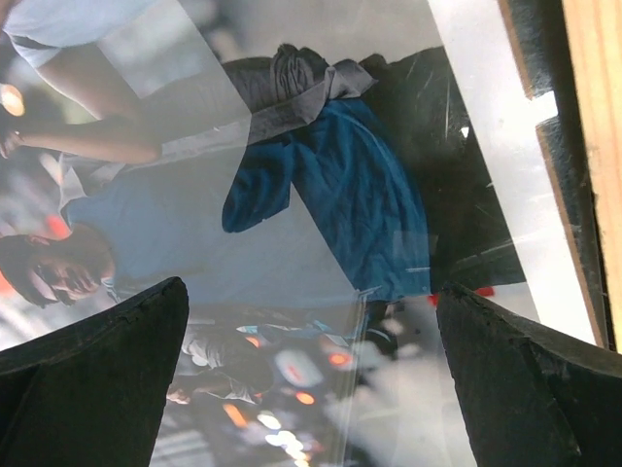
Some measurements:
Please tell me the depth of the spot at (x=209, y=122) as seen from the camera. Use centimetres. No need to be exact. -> 14 centimetres
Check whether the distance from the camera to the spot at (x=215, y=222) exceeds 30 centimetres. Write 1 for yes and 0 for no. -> 0
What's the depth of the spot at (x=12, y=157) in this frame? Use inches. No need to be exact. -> 6 inches
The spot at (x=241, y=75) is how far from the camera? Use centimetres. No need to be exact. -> 13 centimetres
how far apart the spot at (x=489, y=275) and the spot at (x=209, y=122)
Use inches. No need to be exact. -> 4 inches
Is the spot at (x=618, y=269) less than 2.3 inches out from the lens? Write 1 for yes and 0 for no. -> 0
